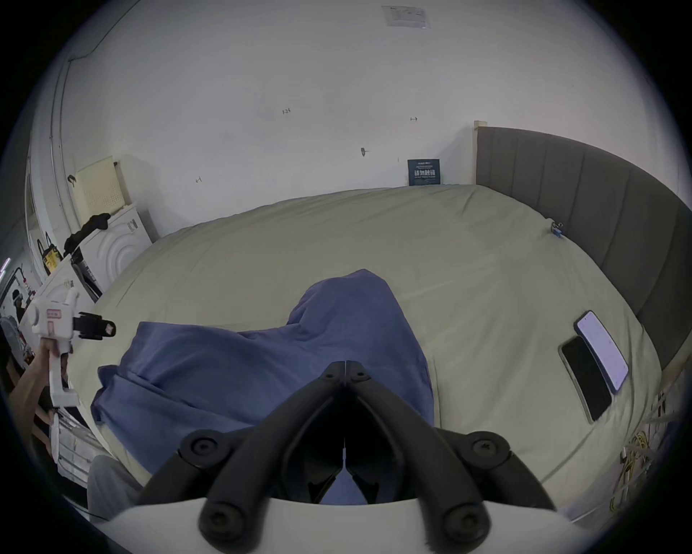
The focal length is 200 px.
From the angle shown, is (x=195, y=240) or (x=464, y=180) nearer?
(x=195, y=240)

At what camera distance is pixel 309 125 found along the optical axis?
0.82 meters

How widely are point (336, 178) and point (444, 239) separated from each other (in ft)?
2.44

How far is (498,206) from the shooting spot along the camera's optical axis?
0.54 m

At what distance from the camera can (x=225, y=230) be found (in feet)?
2.53

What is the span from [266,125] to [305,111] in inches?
8.41

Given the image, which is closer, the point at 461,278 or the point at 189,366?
the point at 189,366

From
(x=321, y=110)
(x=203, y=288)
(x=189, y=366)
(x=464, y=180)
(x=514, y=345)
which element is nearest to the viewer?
(x=189, y=366)

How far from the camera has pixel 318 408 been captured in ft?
0.22

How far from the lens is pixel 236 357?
23.2 centimetres

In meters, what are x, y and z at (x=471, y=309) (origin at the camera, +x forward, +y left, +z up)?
(0.286, -0.200, -0.051)

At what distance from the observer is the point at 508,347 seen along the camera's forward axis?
0.727 ft

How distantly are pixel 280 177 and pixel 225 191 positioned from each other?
36.9 cm

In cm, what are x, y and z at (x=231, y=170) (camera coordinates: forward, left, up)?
(93.4, 64.2, 60.2)

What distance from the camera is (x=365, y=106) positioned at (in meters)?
0.76

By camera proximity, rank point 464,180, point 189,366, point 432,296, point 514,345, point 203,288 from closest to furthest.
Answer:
point 189,366
point 514,345
point 432,296
point 203,288
point 464,180

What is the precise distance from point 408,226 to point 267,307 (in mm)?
402

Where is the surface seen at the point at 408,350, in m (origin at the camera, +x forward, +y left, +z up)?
(0.232, -0.075, -0.089)

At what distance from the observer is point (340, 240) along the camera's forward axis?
1.703 ft

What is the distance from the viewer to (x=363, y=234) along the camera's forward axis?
525 millimetres

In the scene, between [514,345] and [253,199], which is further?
[253,199]

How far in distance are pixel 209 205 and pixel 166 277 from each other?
0.72 meters

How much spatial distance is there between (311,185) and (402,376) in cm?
103.2
